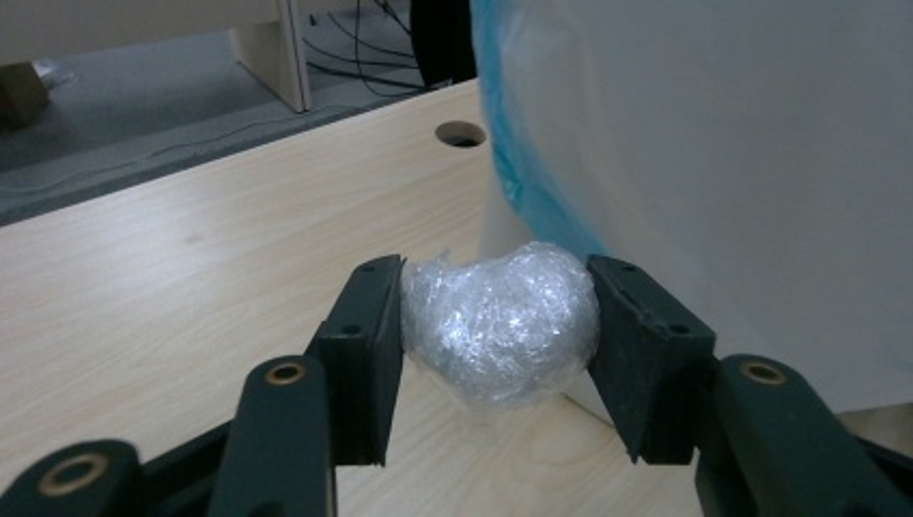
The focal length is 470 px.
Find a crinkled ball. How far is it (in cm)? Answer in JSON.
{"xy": [502, 313], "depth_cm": 8.7}
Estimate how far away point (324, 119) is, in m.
1.630
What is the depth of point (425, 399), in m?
0.256
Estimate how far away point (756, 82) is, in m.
0.117
